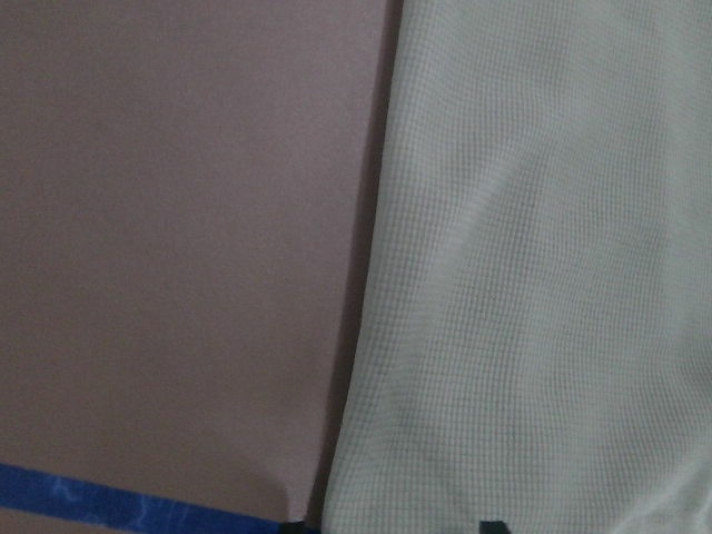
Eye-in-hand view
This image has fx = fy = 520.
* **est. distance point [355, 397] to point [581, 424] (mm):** 90
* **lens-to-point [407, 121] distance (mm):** 168
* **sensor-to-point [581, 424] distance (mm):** 190
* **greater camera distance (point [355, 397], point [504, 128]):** point [504, 128]
